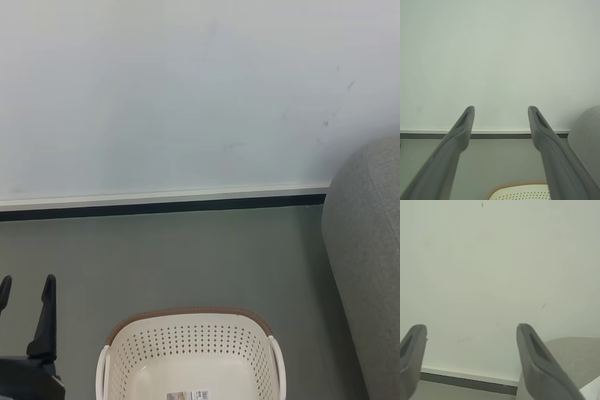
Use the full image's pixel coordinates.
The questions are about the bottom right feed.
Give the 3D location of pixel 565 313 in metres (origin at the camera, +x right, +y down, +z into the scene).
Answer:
(0.178, 0.039, 0.635)

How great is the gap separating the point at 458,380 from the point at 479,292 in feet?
1.099

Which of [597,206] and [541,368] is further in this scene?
[597,206]

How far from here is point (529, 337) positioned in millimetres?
100

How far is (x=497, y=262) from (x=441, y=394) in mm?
488

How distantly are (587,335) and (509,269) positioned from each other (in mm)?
287

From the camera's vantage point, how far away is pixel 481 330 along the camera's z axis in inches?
26.99

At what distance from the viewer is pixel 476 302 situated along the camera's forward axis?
0.656m

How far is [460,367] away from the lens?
747 millimetres

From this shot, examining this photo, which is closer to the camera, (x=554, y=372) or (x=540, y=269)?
(x=554, y=372)

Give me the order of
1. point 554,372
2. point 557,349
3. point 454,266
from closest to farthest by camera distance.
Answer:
point 554,372
point 557,349
point 454,266

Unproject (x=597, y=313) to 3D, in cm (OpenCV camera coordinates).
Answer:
(25.8, 3.6, 62.3)

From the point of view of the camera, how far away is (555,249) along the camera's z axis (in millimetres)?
582

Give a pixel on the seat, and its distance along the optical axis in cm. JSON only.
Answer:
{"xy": [572, 358], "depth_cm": 42.5}

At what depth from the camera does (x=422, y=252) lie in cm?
62.5

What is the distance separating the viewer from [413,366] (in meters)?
0.082

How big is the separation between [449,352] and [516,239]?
0.415m

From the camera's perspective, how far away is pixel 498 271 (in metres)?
0.617
